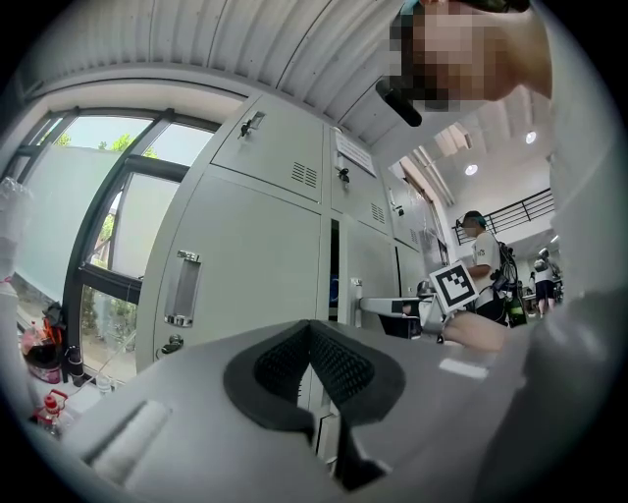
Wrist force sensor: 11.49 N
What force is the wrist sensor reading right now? 11.49 N
Work out how far the point at (336, 223) is from the camera's viewpoint. I need it in centimeters. A rough figure will do. 36 cm
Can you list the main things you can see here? Metal lockers, windows, people, a black-and-white marker, ceiling lights, a railing, a gripper
Taking depth into account, what's the distance between the point at (243, 226) and the slit @ (334, 279), in centimeters? A rough figure will do. 21 cm
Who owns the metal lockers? Can't tell from the photo.
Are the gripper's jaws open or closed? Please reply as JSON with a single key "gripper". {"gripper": "open"}
Would you say the slit @ (334, 279) sits under 61 cm away from the camera? True or false? True
